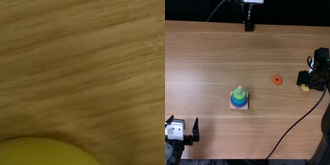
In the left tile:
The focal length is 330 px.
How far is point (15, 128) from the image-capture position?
0.087 m

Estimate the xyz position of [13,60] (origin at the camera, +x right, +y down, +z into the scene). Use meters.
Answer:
(-0.017, -0.005, 0.079)

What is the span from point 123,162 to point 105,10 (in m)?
0.043

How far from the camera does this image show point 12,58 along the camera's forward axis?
0.260 feet

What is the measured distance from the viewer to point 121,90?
8.6 cm

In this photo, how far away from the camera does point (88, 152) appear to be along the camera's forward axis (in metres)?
0.093

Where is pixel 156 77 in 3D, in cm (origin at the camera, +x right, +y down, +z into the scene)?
(1.8, -0.1, 8.5)

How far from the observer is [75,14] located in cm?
7.6

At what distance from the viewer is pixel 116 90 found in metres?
0.086

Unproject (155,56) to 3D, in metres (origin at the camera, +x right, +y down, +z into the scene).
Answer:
(0.017, -0.006, 0.083)

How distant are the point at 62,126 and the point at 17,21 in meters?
0.030

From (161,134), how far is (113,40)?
0.030m

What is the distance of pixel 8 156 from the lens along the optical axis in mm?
78

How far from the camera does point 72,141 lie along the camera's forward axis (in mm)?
91

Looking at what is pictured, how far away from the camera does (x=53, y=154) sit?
79 millimetres
